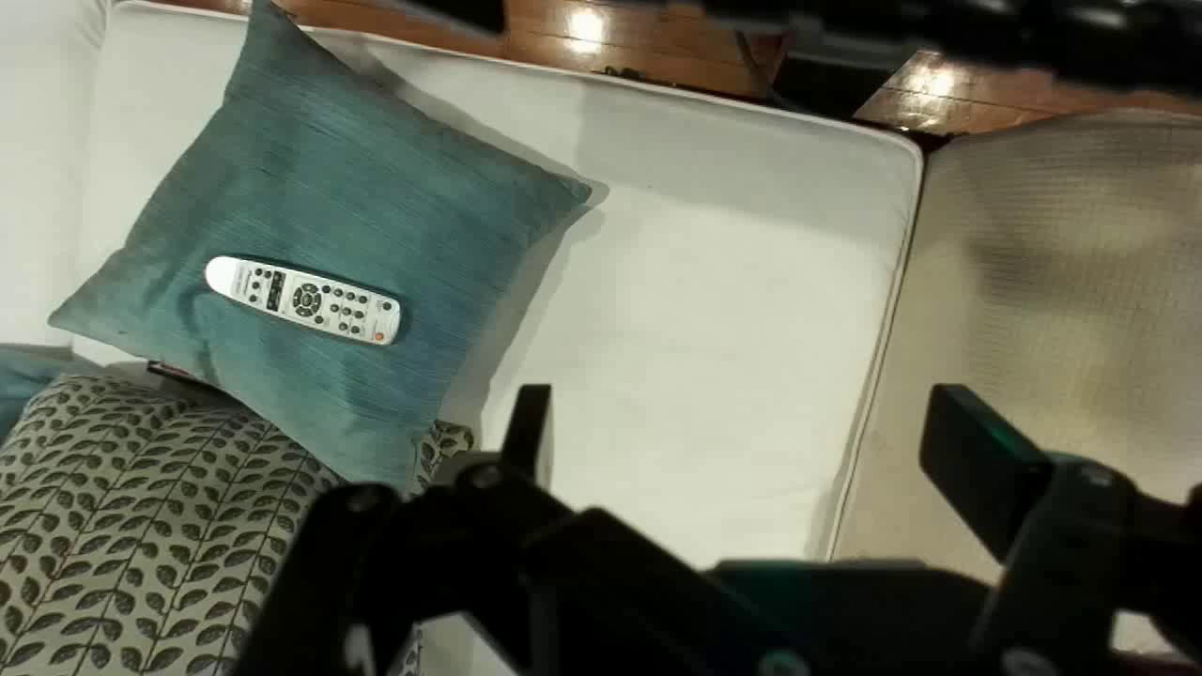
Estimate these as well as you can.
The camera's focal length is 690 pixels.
gripper opening for the grey remote (inches) ... 2
the green pillow/the white seat cushion farther from lens ... white seat cushion
camera range to the grey remote (inches) ... 24
